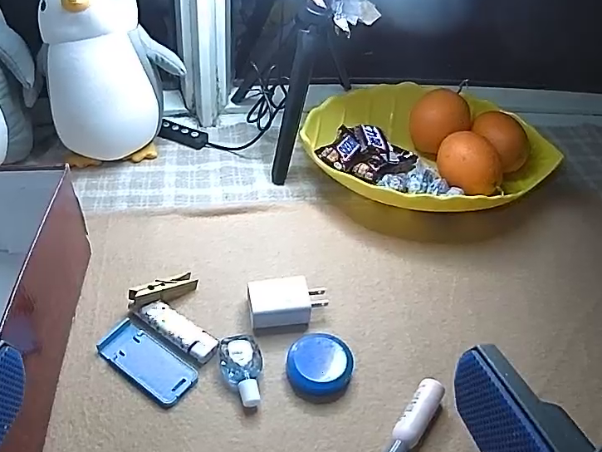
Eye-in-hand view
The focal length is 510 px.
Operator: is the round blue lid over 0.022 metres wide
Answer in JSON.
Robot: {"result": true}
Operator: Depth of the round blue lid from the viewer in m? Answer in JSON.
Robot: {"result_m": 0.358}
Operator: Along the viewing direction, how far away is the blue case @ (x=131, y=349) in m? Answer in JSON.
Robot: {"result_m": 0.380}
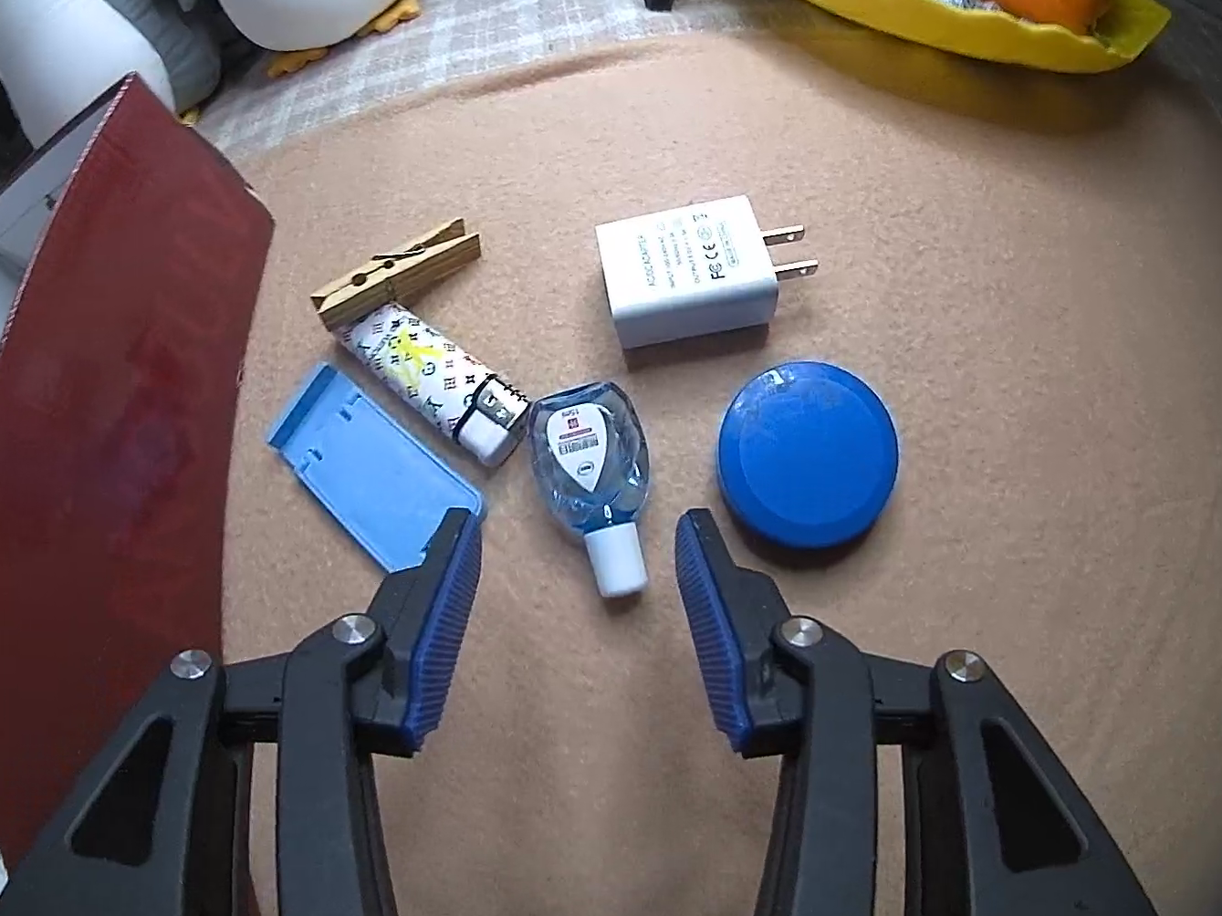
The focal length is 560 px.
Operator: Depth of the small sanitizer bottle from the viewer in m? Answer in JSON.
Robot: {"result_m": 0.143}
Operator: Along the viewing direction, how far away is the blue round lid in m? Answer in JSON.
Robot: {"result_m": 0.136}
